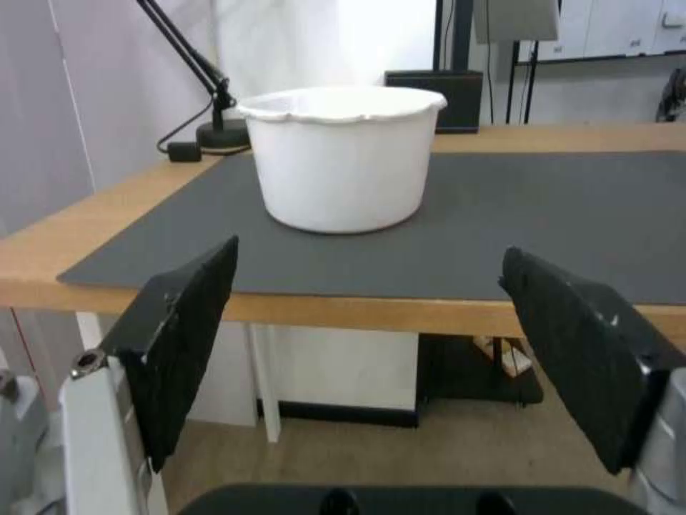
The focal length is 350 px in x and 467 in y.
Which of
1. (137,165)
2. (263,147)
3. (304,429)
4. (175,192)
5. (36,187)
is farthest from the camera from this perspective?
(304,429)

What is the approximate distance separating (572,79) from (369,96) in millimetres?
3004

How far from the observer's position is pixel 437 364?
1.310 m

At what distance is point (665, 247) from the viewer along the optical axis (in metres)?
0.320

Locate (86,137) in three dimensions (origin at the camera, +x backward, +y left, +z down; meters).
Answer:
(-0.966, 0.714, -0.252)

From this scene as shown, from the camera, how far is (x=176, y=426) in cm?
9.0

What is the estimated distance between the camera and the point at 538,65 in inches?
107.10

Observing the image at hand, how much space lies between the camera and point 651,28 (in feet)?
8.037

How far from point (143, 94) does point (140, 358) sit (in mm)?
1023

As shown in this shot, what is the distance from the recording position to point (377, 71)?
856 millimetres

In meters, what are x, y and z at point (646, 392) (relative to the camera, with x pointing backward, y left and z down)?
(-0.074, -0.065, 0.022)

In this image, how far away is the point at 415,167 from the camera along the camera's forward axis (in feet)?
1.207

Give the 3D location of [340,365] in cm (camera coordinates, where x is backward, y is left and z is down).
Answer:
(-115.5, 0.4, 26.7)

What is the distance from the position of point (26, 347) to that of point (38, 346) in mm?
34

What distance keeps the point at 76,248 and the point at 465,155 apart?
56.2 cm

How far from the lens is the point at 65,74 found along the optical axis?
2.991ft

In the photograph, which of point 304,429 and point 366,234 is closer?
point 366,234

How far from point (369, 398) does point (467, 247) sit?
917mm

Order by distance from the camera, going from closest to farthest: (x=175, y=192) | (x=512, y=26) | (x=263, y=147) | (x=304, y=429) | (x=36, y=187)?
(x=263, y=147) → (x=175, y=192) → (x=36, y=187) → (x=304, y=429) → (x=512, y=26)

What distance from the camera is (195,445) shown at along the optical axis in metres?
1.179

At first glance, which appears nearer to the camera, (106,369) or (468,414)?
(106,369)

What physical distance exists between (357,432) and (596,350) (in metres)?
1.182

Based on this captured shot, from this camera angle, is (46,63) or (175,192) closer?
(175,192)
